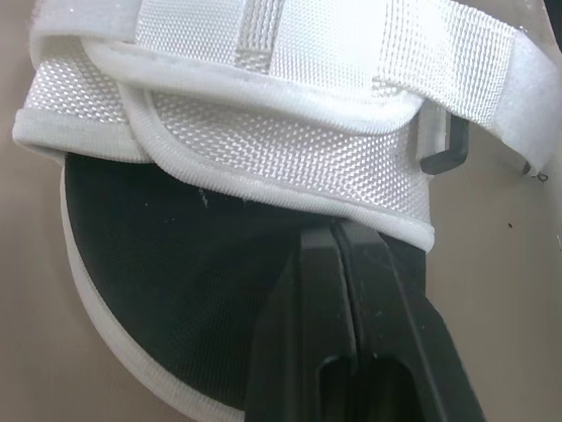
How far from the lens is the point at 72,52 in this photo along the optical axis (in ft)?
0.300

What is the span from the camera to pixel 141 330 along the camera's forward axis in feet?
0.287

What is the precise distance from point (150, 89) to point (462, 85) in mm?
71

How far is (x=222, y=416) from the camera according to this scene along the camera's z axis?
0.084m

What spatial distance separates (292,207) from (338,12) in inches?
1.68

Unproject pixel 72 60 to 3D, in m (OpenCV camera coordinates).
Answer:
(-0.047, -0.034, 0.092)

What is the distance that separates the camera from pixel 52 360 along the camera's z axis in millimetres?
100

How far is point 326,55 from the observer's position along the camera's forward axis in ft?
0.264

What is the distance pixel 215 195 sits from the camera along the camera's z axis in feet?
0.313

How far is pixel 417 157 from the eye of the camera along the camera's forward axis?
0.107m

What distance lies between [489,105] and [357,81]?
38 mm

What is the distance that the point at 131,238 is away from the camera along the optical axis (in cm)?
9.3

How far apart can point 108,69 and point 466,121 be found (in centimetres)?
8.7

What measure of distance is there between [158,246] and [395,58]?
0.221ft

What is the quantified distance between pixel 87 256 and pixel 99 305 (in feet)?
0.038

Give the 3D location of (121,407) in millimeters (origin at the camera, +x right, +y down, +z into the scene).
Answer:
(-38, 47, 95)

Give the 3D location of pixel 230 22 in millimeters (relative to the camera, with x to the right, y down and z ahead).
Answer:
(-10, -37, 79)

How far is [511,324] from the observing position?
12.4cm
